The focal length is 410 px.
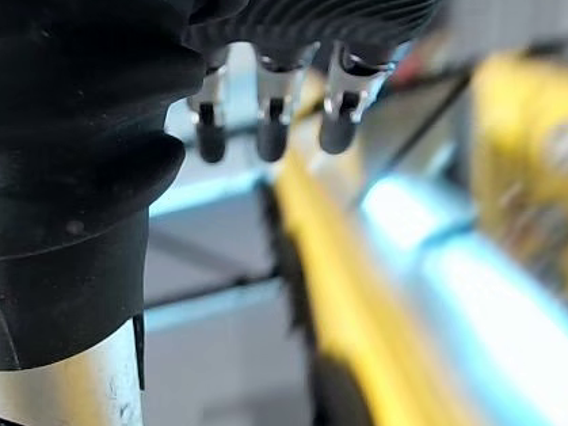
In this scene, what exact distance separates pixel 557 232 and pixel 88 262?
885 millimetres

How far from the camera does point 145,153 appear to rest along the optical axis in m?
0.07

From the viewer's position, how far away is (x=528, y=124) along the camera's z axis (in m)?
0.81

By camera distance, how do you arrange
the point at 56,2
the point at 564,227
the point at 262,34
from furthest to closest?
the point at 564,227 > the point at 262,34 > the point at 56,2

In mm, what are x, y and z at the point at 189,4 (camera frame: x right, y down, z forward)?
(-15, -32, 62)

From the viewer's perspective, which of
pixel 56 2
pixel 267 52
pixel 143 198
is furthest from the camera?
pixel 267 52

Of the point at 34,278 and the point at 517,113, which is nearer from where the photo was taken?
the point at 34,278

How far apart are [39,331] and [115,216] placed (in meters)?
0.03

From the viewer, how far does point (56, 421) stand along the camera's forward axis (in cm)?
8.4

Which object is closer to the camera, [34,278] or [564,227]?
[34,278]

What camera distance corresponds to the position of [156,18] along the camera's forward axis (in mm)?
58

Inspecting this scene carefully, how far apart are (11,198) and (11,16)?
25 millimetres

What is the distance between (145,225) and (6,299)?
0.03 meters

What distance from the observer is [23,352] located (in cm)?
7.1

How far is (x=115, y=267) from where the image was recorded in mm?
75

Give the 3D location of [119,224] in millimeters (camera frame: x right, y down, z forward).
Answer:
(-30, 2, 72)

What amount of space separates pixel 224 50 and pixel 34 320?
0.10 metres

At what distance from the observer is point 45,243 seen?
2.22 inches

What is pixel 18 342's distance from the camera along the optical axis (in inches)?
2.73

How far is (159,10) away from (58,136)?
2.4cm

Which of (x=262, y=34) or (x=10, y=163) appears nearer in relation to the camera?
(x=10, y=163)

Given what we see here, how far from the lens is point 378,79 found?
16.8cm

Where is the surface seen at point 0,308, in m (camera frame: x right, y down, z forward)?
(-0.049, 0.017, 0.065)
